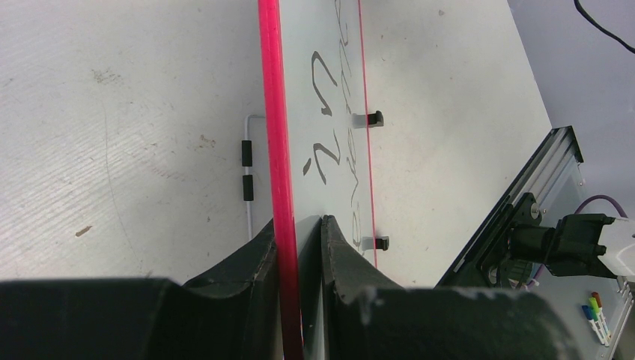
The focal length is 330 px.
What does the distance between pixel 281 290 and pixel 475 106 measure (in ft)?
1.724

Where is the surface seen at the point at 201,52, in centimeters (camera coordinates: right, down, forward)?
(-11.0, -12.6, 31.0)

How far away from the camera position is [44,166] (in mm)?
251

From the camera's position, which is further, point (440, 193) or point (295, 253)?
point (440, 193)

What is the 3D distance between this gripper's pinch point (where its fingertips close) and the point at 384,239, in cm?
28.0

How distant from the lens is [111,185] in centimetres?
27.3

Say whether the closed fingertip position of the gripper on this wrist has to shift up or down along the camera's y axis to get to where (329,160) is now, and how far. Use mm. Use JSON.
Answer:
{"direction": "up", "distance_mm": 29}

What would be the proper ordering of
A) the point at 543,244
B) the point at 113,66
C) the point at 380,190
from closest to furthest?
the point at 113,66, the point at 380,190, the point at 543,244

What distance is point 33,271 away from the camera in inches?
9.74

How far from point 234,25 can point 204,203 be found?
18.1 centimetres

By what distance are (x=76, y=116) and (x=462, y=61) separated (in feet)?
1.675

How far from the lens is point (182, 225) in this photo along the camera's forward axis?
30.2cm

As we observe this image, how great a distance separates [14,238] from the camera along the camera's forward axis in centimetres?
24.2

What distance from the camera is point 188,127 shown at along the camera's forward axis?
0.999ft

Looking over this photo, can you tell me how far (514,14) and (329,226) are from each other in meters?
0.714

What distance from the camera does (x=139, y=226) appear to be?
11.19 inches

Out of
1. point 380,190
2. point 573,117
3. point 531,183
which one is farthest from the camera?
point 573,117

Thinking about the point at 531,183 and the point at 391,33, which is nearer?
the point at 391,33

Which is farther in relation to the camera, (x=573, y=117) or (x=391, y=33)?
(x=573, y=117)

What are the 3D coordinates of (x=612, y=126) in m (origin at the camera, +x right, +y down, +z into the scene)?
(0.579, -0.113, 0.625)

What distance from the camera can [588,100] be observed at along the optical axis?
62.5 cm

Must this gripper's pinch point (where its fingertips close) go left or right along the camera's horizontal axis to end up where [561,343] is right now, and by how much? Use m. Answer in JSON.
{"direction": "right", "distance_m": 0.029}

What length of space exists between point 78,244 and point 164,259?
0.221 feet

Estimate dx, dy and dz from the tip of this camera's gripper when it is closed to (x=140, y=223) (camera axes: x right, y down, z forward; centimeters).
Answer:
(-15.0, 1.7, 13.5)

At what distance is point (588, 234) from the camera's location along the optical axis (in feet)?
1.470

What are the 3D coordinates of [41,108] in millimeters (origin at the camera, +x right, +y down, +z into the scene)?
(-214, -59, 250)

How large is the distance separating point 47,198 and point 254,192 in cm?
17.0
